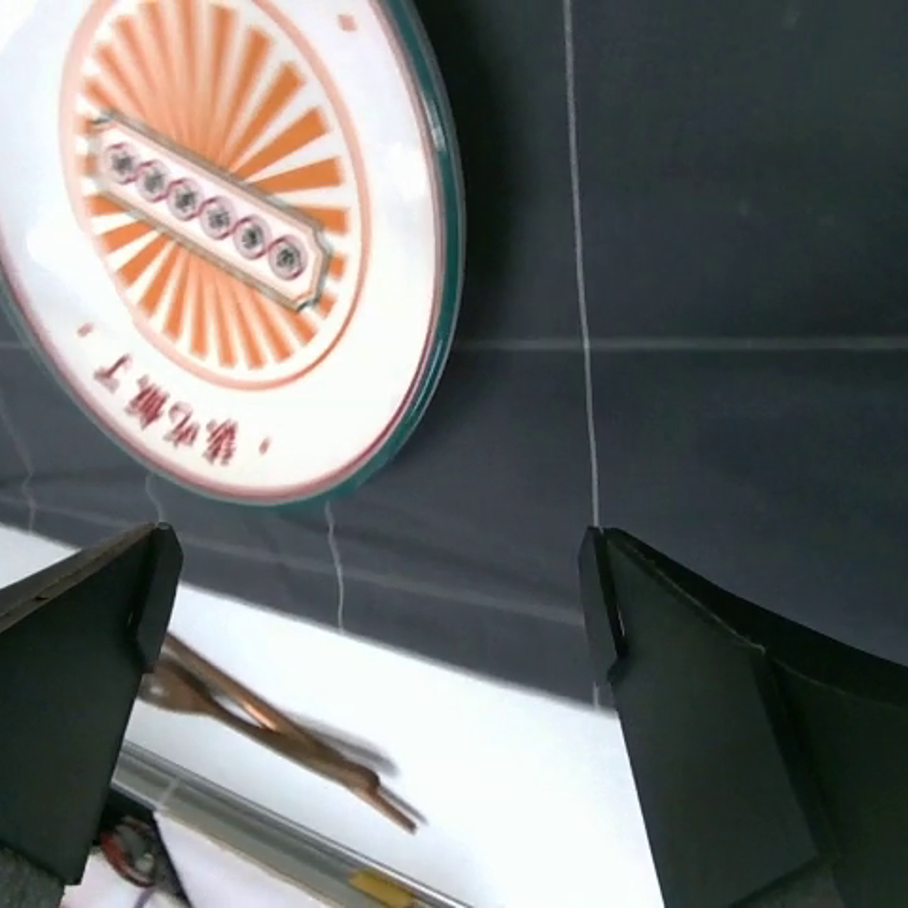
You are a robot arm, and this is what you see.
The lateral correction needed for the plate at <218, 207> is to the left.
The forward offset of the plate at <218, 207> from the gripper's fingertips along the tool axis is 0.123m.
